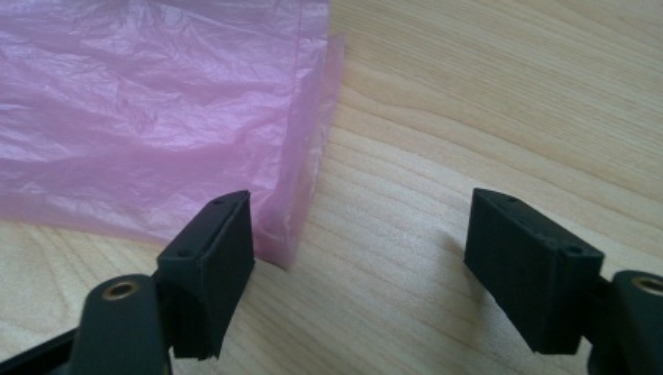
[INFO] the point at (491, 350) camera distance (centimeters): 9
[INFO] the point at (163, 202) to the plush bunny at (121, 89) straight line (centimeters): no plush bunny visible
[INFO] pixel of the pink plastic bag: (147, 117)
